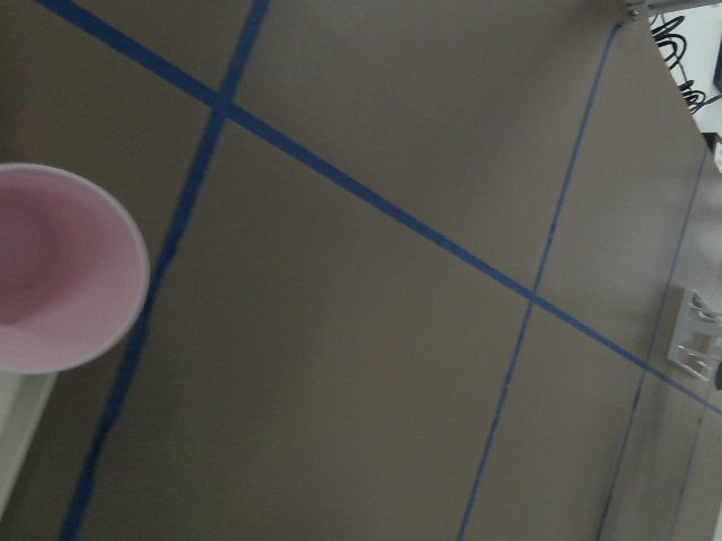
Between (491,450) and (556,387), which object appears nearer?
(491,450)

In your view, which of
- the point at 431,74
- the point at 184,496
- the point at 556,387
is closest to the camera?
the point at 184,496

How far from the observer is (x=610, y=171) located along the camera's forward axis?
665 millimetres

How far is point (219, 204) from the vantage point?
324 millimetres

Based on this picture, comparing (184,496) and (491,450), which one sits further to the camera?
(491,450)

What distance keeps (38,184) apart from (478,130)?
1.231 ft

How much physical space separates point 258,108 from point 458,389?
1.080 ft

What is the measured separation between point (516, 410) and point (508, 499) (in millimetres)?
110

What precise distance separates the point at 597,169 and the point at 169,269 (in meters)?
0.535

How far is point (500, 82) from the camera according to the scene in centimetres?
48.9

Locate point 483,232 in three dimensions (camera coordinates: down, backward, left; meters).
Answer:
(-0.040, -0.508, -0.118)

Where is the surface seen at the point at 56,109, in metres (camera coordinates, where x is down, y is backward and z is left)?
(-0.081, -0.260, 0.151)

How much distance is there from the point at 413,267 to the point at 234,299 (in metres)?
0.169

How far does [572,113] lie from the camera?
583 millimetres

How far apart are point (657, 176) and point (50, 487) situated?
813mm

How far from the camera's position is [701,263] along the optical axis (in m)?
0.965

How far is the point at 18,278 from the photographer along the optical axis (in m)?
0.255

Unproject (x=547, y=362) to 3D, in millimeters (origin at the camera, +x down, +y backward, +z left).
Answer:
(107, -631, -224)

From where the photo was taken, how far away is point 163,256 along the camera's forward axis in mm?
306

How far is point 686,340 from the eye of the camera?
3.169ft

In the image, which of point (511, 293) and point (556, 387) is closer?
point (511, 293)

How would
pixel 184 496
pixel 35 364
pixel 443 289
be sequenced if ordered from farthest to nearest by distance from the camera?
pixel 443 289 → pixel 184 496 → pixel 35 364

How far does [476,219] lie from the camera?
1.628 feet
